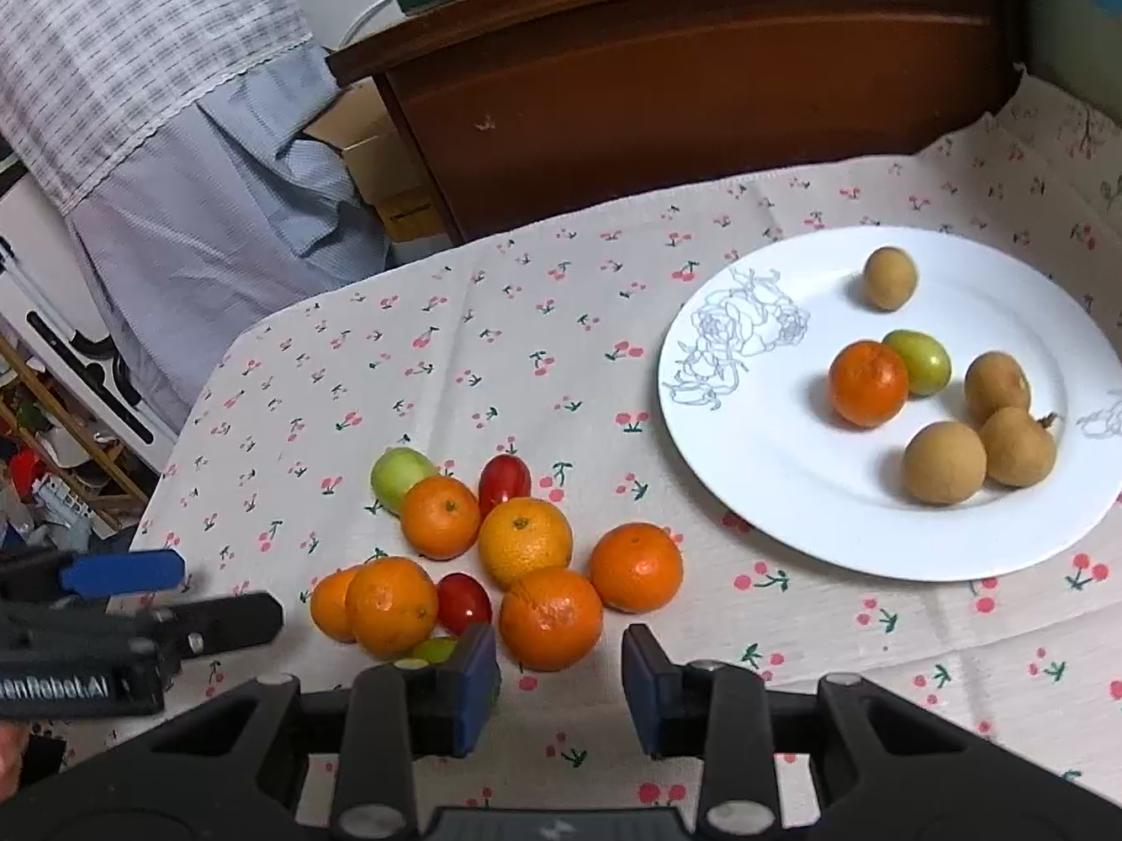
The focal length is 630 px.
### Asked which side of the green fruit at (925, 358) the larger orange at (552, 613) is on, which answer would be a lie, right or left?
Right.

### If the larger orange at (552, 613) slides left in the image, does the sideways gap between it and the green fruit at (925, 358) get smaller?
No.

